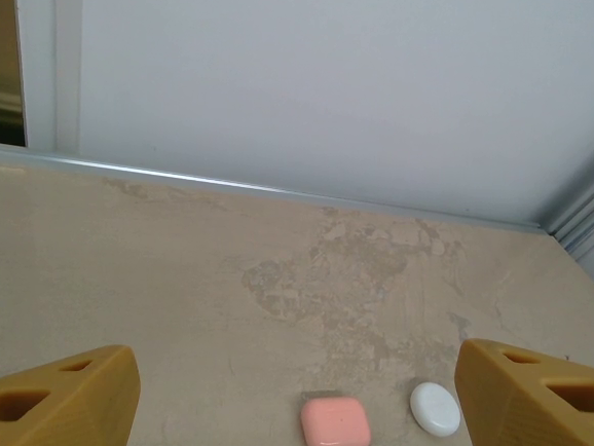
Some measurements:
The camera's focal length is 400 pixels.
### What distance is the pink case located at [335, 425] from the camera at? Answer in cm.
33.9cm

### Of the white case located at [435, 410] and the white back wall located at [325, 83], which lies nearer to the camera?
The white case

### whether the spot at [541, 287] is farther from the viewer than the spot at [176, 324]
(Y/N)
Y

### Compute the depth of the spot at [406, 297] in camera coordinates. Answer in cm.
51.7cm

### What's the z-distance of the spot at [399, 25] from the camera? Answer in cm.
52.5cm

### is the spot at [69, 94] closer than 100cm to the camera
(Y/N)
Y

